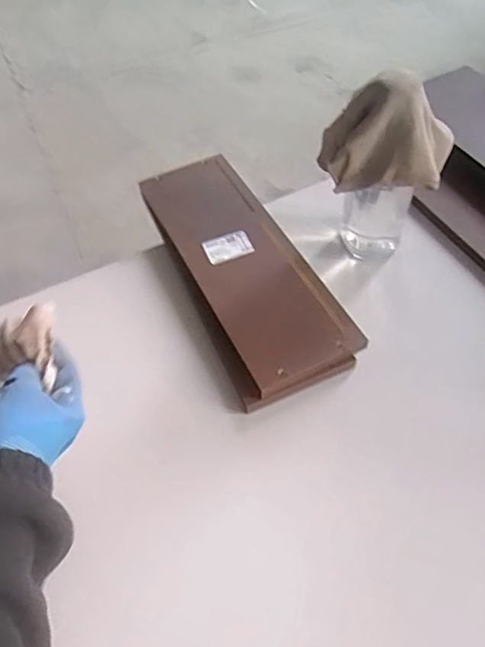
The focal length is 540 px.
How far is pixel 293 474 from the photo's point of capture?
0.670m

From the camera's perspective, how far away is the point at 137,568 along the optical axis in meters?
0.659

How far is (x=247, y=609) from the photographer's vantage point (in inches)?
25.57

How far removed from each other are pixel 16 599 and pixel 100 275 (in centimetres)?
50.2

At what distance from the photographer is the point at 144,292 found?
2.415 feet

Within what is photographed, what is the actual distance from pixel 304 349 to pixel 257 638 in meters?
0.331

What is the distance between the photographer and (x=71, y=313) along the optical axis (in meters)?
0.755

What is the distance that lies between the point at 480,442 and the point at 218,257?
0.383 m

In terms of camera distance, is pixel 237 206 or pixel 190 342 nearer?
pixel 190 342

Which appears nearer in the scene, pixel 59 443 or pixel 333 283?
pixel 59 443

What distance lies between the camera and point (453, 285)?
2.357 feet

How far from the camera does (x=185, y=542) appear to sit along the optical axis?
0.668m

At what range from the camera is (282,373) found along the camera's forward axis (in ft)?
1.974

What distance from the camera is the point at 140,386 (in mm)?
683

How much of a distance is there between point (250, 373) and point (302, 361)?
5.9cm

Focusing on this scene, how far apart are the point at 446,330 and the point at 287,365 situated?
0.221 m

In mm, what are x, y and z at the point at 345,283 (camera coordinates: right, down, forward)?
(139, -55, 722)

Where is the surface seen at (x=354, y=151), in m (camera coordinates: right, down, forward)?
(0.124, -0.191, 0.582)

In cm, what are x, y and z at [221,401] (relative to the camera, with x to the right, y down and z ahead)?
(-2.4, 8.8, 62.7)

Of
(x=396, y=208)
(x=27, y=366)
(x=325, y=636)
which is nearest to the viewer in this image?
(x=27, y=366)

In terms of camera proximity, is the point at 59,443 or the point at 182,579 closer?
the point at 59,443

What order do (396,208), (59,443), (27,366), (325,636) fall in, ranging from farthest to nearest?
(396,208) → (325,636) → (27,366) → (59,443)

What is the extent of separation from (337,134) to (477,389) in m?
0.333
